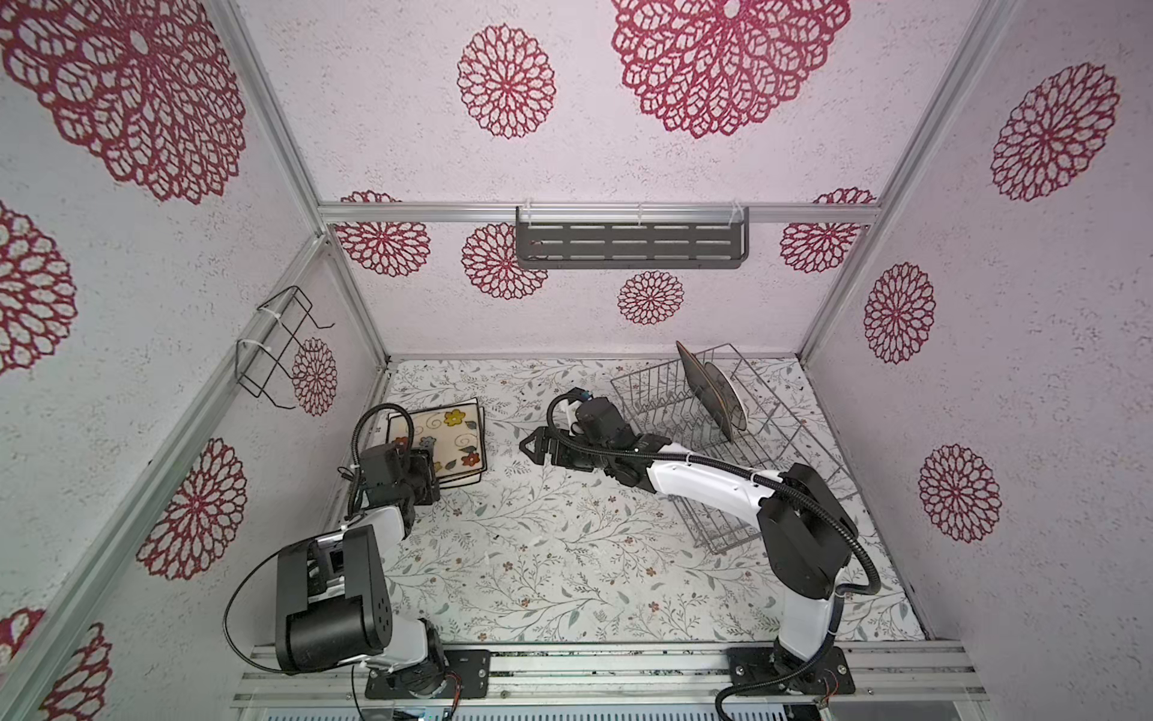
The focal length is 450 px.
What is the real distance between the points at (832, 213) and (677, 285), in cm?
35.3
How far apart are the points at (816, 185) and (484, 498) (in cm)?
95.5
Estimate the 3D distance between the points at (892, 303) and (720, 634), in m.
0.77
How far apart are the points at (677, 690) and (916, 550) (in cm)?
56.2
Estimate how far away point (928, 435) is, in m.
0.86
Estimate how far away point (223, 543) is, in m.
0.72
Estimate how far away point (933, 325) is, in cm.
85.1
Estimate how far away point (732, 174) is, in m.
0.90
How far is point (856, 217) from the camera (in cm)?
95.1
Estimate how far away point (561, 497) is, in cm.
97.1
